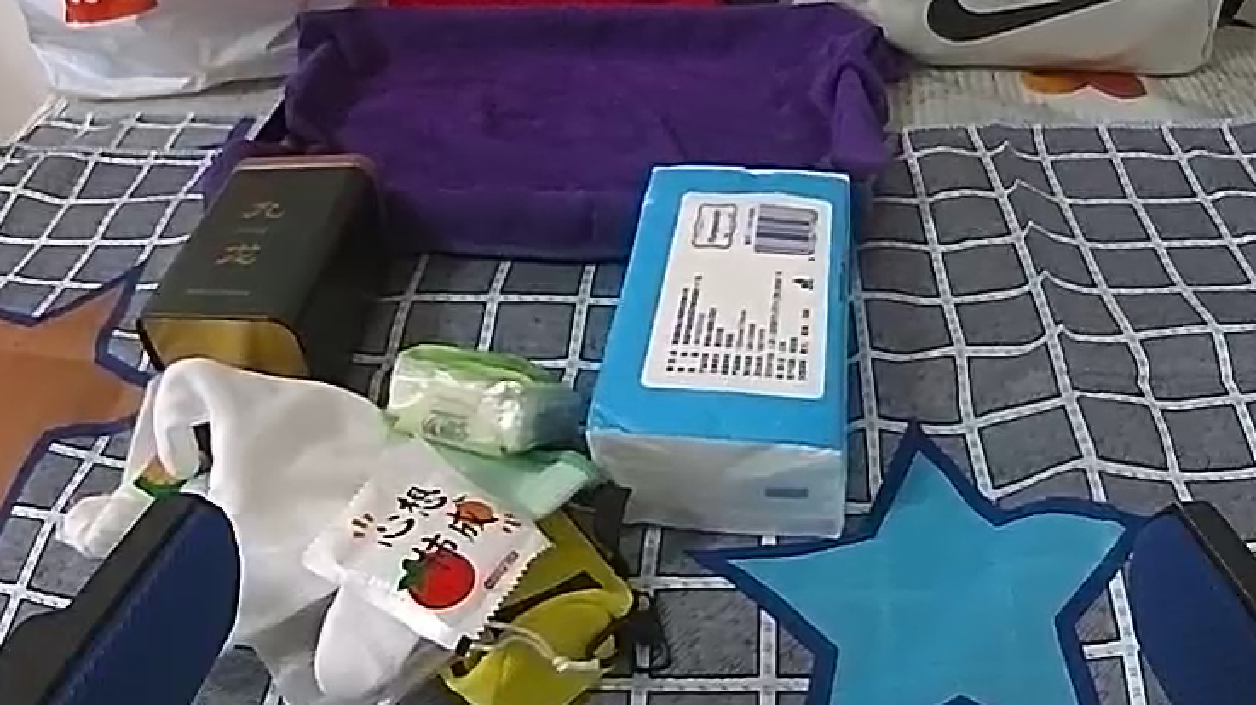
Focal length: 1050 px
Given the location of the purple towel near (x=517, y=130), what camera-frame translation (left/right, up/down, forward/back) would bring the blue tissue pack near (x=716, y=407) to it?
left 109 mm, up 113 mm, forward 251 mm
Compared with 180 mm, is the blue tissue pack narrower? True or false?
true
